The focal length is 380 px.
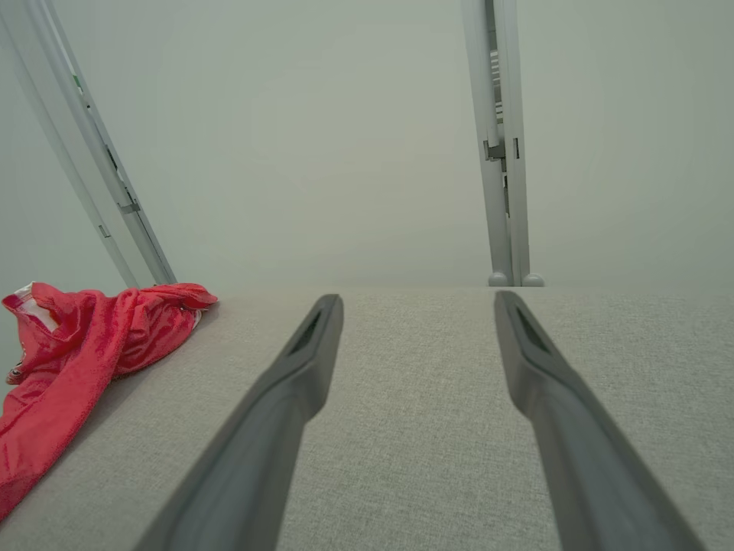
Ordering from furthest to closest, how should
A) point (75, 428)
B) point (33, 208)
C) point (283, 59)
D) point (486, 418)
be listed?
1. point (33, 208)
2. point (283, 59)
3. point (75, 428)
4. point (486, 418)

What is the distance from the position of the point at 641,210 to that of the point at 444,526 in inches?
24.23

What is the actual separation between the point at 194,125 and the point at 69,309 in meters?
0.66

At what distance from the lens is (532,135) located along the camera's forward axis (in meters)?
0.61

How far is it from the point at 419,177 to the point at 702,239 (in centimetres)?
50.2

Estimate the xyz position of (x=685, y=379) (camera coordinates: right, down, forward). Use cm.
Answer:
(23.0, 7.5, 24.7)

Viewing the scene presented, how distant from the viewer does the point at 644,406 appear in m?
0.24

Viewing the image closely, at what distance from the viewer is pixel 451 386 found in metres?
0.30

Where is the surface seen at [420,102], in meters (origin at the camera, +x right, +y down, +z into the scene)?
(0.101, -0.317, 0.684)

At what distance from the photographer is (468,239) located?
75.8 centimetres

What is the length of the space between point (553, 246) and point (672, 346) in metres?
0.42

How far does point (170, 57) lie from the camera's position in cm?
87.5

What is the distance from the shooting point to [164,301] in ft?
1.66

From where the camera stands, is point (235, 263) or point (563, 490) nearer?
point (563, 490)

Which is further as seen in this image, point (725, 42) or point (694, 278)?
point (694, 278)

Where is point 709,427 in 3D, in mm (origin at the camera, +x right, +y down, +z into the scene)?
(214, 96, 211)

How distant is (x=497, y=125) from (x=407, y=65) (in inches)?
7.63

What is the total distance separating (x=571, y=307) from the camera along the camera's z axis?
37.0 centimetres

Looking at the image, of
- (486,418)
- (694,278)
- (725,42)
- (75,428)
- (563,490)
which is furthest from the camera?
(694,278)

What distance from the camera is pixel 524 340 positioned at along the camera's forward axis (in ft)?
0.28

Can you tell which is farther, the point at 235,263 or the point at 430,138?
the point at 235,263

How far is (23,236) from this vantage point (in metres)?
0.94

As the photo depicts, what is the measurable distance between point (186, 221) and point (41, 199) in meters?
0.32
